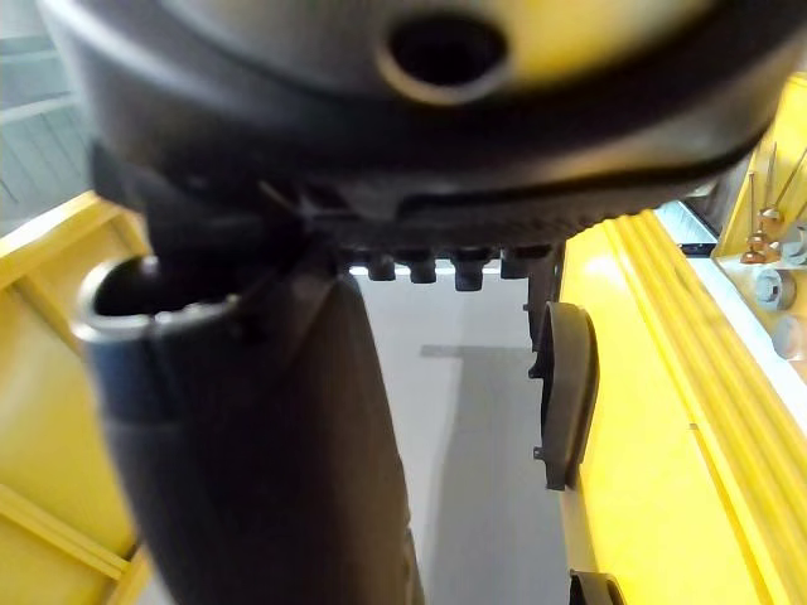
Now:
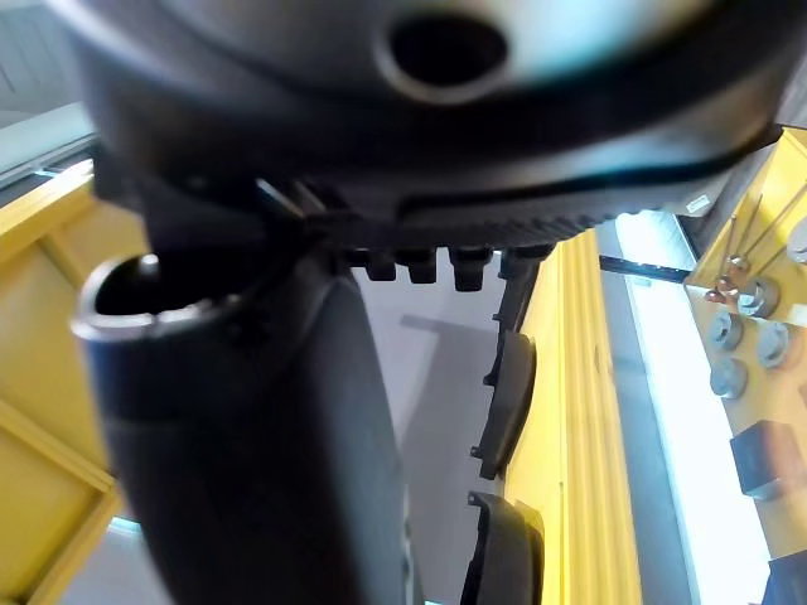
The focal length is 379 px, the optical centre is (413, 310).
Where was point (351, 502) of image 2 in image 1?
on the gripper
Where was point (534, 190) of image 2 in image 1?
on the gripper
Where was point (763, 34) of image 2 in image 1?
on the gripper
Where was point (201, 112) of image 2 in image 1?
on the gripper
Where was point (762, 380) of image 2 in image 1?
out of view
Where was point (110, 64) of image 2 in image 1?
on the gripper
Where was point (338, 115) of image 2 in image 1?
on the gripper
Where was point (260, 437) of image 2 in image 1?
on the gripper
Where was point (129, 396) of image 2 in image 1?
on the gripper
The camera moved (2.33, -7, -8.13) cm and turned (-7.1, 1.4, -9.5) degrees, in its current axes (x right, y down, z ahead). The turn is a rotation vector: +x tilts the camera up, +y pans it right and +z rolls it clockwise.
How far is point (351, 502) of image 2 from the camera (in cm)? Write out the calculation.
Match in image 1: it moves with the camera, so can't triangulate
Depth ~ 6.6 cm
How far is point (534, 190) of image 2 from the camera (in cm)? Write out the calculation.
Match in image 1: it moves with the camera, so can't triangulate
Depth ~ 5.8 cm
